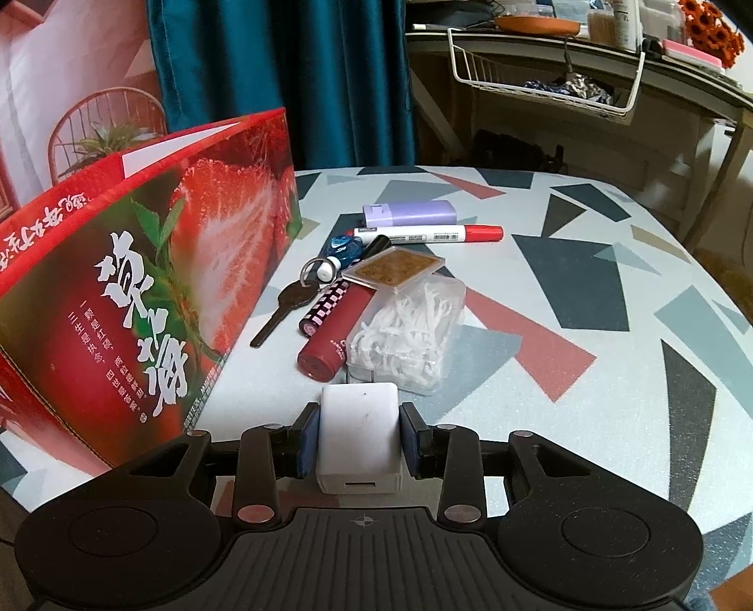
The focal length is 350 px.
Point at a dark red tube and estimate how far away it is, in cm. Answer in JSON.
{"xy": [337, 339], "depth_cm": 20.2}
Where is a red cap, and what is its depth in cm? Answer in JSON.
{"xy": [483, 234], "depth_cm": 31.4}
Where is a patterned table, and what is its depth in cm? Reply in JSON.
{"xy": [588, 357], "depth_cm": 19.9}
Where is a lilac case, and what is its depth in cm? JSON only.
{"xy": [410, 213], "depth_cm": 33.2}
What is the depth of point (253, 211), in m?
0.25
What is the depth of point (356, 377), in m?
0.20
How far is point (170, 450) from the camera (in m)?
0.08
